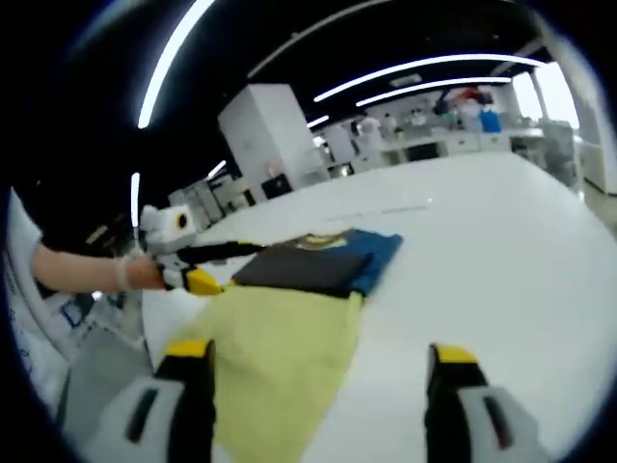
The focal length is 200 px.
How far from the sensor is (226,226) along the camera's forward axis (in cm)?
136.3

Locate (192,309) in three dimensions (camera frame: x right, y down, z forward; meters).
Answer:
(-0.306, 0.146, 0.411)

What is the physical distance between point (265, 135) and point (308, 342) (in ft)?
10.066

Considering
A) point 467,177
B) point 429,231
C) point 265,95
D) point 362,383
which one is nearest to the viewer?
point 362,383

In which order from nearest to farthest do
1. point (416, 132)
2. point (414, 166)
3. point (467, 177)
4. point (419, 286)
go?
1. point (419, 286)
2. point (467, 177)
3. point (414, 166)
4. point (416, 132)

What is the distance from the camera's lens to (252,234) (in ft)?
2.571

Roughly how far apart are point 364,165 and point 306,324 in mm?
2373

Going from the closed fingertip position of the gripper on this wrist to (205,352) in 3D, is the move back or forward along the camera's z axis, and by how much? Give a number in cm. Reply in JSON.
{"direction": "back", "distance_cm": 4.4}

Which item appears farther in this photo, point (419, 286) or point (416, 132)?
point (416, 132)

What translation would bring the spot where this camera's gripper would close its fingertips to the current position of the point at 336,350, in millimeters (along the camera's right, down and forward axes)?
(9, 51, 66)

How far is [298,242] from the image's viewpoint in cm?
48.9

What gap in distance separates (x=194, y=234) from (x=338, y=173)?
10.335 ft

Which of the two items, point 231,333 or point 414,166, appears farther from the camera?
point 414,166

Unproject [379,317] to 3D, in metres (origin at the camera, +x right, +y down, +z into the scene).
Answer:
(0.070, 0.078, 0.214)

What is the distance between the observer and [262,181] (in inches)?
122.68

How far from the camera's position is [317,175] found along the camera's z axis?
292.1cm

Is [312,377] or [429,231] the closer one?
[312,377]

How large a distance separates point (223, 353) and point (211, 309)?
0.154m

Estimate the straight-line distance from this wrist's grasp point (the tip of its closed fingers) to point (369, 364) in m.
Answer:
0.077

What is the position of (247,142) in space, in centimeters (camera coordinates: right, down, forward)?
(-113.2, -172.4, 279.1)

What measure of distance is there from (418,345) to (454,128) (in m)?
5.976

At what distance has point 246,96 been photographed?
229.8 centimetres

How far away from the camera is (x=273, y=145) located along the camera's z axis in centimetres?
263.2

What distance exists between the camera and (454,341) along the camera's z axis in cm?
14.3

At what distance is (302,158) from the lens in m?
3.016

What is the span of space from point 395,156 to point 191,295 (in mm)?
2882

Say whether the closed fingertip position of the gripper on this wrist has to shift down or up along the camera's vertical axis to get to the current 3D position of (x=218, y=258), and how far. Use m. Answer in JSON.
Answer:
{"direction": "up", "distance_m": 0.040}
